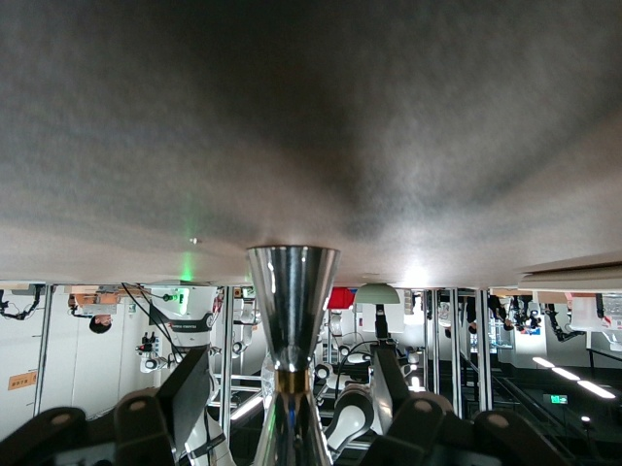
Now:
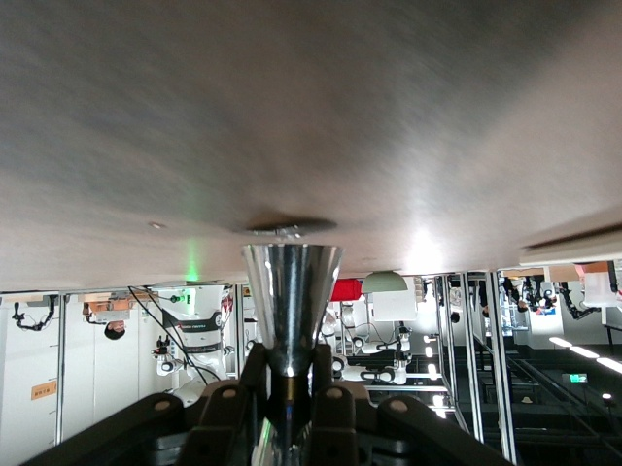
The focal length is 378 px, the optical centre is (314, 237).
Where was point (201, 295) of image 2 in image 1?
[194, 295]
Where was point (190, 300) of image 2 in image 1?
[183, 300]
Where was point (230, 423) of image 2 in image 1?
on the gripper
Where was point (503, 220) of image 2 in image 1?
[515, 253]
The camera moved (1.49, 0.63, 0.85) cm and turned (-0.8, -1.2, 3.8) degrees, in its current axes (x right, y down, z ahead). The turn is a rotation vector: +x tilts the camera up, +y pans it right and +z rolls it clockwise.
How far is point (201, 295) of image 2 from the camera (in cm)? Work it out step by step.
In image 1: (194, 295)
Lens distortion: small
With the camera's turn undone = (194, 295) rotated by (0.8, 1.2, -3.8) degrees = (207, 297)
Parallax in x = 207 - 201 = 6 px, too small to triangulate
Depth by eye ~ 112.7 cm
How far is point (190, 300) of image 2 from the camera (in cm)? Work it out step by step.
In image 1: (183, 300)
Lens distortion: small
With the camera's turn undone = (183, 300) rotated by (0.8, 1.2, -3.8) degrees = (196, 302)
Parallax in x = 196 - 190 = 6 px, too small to triangulate
Depth by eye ~ 111.7 cm
